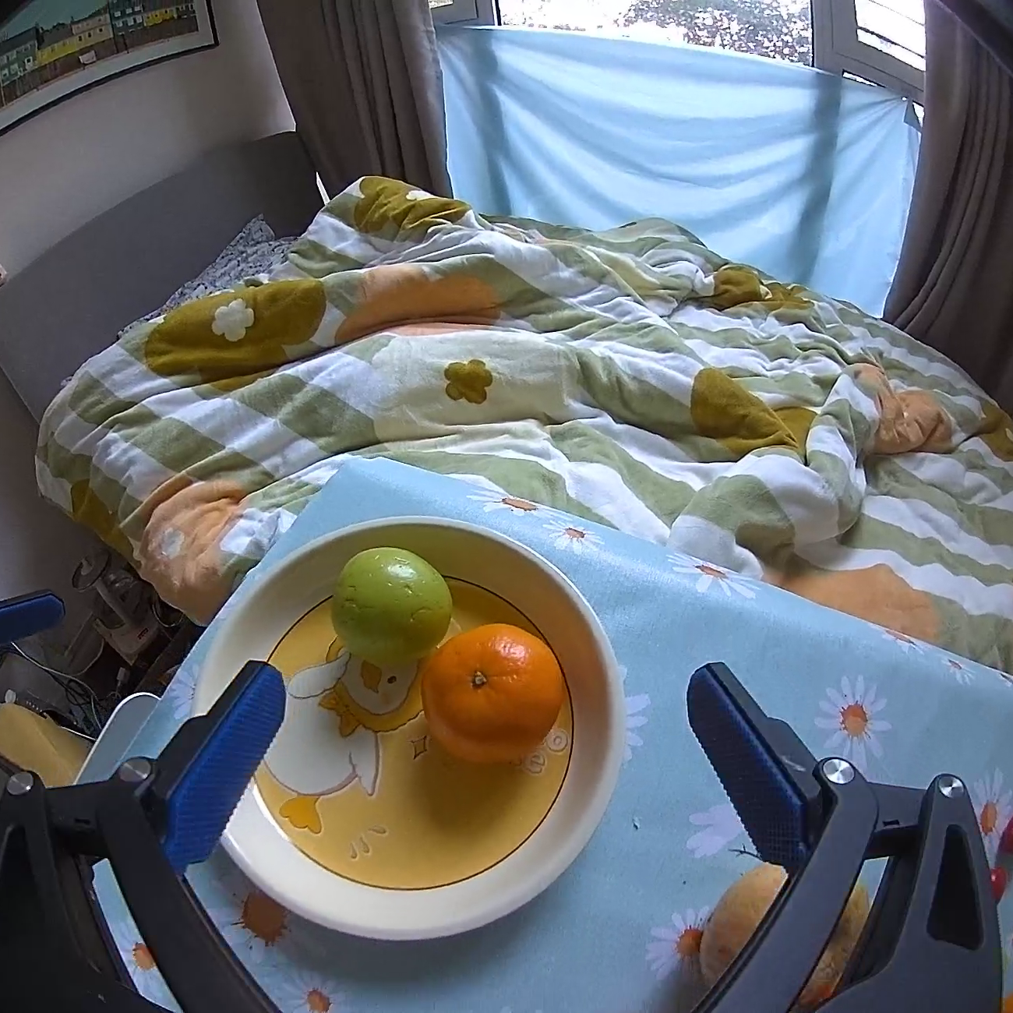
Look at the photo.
**Question:** Please state how far the green fruit at (393, 603) has to travel left/right, up/down and forward/back, in directions relative to the camera, to get to the cream plate at (579, 757).
(a) left 3.1 inches / up 2.6 inches / back 0.5 inches (b) right 3.1 inches / up 2.6 inches / back 0.5 inches (c) left 3.1 inches / down 2.6 inches / back 0.5 inches (d) right 3.1 inches / down 2.6 inches / back 0.5 inches
**Answer:** (d)

**Question:** To place the light blue daisy cloth at (647, 894) at the green fruit at (393, 603), which direction across the image would it travel, left or right?
(a) left (b) right
**Answer:** (a)

**Question:** Toward the green fruit at (393, 603), does the light blue daisy cloth at (647, 894) need to move up or down in the image?
(a) down (b) up
**Answer:** (b)

